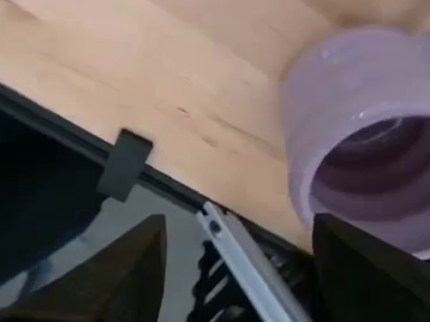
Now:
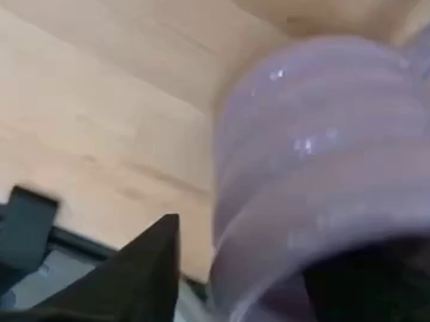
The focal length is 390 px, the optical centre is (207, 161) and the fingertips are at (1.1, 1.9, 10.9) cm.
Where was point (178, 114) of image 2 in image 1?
[254, 81]
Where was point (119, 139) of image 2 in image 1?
[208, 98]
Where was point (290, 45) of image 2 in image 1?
[339, 33]
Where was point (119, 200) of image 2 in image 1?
[199, 144]
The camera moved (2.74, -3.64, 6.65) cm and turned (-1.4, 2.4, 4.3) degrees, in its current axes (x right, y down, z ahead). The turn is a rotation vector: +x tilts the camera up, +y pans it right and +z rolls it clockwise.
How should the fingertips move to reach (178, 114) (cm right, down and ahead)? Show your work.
In image 1: (254, 81)
Lens distortion: small
Without the rotation = (254, 81) rotated by (1.4, -2.4, -4.3) degrees = (231, 69)
Shift in x = 231 - 178 = 53 px
Pixels from centre = 231 - 207 = 24 px
Depth = (focal length * move right - pixels from centre * move ahead) / shift = (390 * 2.74 - 24 * 6.65) / 53 = (1068.6 - 159.6) / 53 = 909 / 53 = 17.2 cm
Right of the camera = (x - centre x) * depth / focal length = (178 - 207) * 17.2 / 390 = -1.3 cm
Down from the camera = (y - centre y) * depth / focal length = (114 - 161) * 17.2 / 390 = -2.1 cm
Offset = (right, down, depth) - fingertips = (-1.3, -2.1, 17.2) - (1.1, 1.9, 10.9) = (-2.4, -4.0, 6.3) cm
Would closing now pinch that exact spot? no
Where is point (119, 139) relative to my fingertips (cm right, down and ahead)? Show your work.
In image 1: (208, 98)
Lens distortion: small
Without the rotation = (208, 98) rotated by (1.4, -2.4, -4.3) degrees = (187, 89)
Shift in x = 187 - 119 = 68 px
Pixels from centre = 187 - 207 = -20 px
Depth = (focal length * move right - pixels from centre * move ahead) / shift = (390 * 2.74 - (-20) * 6.65) / 68 = (1068.6 - (-133)) / 68 = 1201.6 / 68 = 17.7 cm
Right of the camera = (x - centre x) * depth / focal length = (119 - 207) * 17.7 / 390 = -4.0 cm
Down from the camera = (y - centre y) * depth / focal length = (139 - 161) * 17.7 / 390 = -1.0 cm
Offset = (right, down, depth) - fingertips = (-4.0, -1.0, 17.7) - (1.1, 1.9, 10.9) = (-5.1, -2.9, 6.8) cm
Would closing now pinch that exact spot? no
